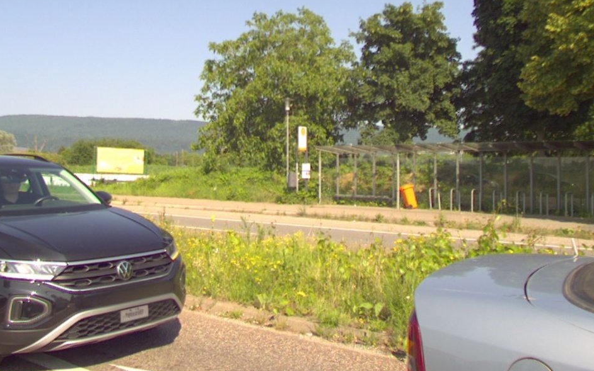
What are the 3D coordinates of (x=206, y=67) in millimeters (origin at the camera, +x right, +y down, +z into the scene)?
(-5424, -6895, 36952)

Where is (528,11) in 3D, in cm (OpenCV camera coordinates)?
(1016, -751, 2832)

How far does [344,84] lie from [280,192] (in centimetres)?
800

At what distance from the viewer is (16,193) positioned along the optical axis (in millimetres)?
6101

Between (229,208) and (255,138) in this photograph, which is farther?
(255,138)

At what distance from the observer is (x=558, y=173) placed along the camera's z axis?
1127 inches

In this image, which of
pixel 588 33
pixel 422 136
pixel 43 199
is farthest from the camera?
pixel 422 136

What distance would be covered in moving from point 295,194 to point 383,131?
6.71 meters

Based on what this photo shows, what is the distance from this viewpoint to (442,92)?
111ft

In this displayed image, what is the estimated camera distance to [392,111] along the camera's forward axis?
33701mm

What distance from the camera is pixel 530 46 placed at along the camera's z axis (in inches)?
999

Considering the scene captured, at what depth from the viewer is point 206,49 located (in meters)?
36.0

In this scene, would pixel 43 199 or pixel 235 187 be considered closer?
pixel 43 199

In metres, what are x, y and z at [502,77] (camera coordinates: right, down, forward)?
(9.39, -4.90, 29.72)

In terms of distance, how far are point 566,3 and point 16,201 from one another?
20.9 m

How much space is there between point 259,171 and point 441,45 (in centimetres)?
1139

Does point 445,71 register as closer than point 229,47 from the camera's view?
Yes

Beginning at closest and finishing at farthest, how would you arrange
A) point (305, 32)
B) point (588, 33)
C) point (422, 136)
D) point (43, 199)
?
point (43, 199)
point (588, 33)
point (305, 32)
point (422, 136)

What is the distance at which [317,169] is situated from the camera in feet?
112

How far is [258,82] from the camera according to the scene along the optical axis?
33.7 meters

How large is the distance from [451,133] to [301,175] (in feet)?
25.7

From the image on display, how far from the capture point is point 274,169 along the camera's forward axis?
33846 mm

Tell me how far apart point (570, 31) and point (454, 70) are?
11.3 meters
